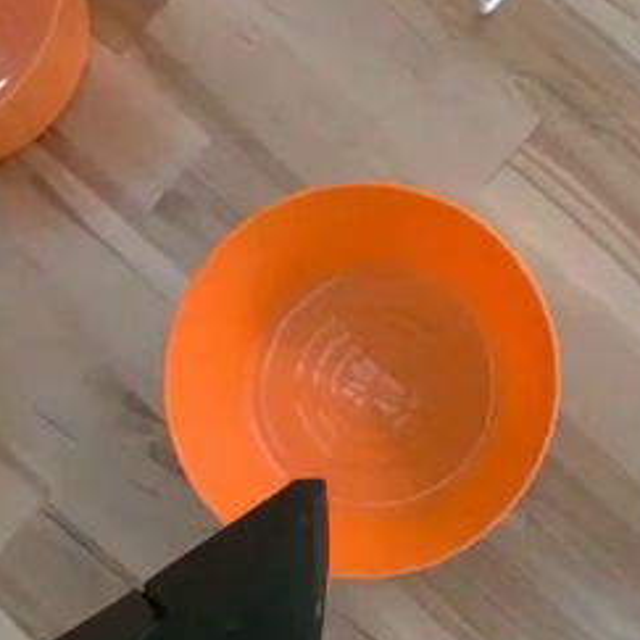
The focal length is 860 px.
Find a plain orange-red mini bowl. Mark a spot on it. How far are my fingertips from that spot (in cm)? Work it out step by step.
Where the fingertips would meet: at (518, 513), depth ≈ 10.9 cm
Plain orange-red mini bowl: at (359, 359), depth ≈ 30.1 cm
Ahead = object depth - fingertip depth = 30.1 - 10.9 = 19.2 cm
Right of the fingertips ≈ -3.7 cm
Down from the fingertips ≈ -2.1 cm
Straight-line distance = √(ahead² + right² + down²) = √(19.2² + (-3.7)² + (-2.1)²) = 19.7 cm
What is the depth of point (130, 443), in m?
0.308
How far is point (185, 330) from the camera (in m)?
0.262
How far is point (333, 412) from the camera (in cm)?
30.0
